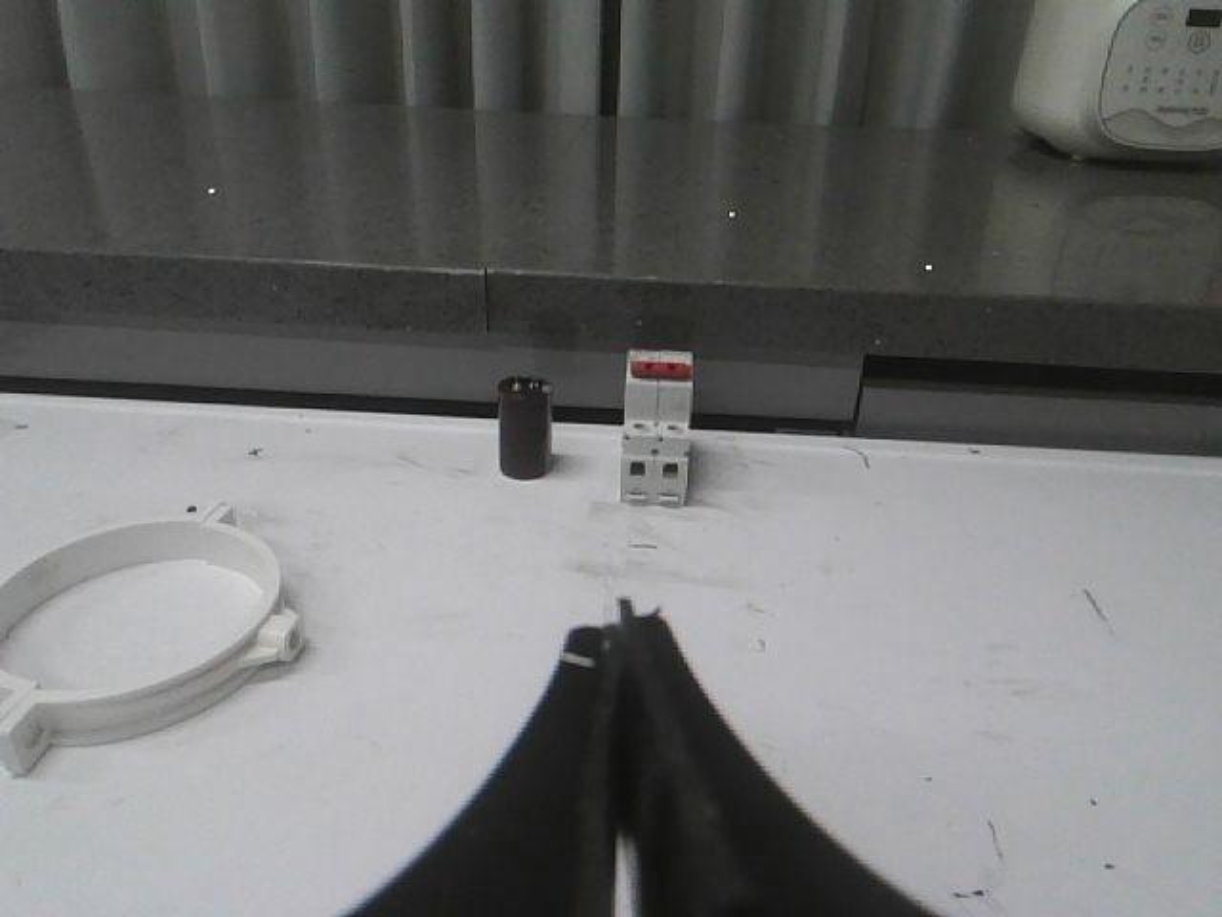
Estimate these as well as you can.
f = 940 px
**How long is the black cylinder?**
About 0.057 meters

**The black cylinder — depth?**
About 0.508 meters

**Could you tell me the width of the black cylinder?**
About 0.028 meters

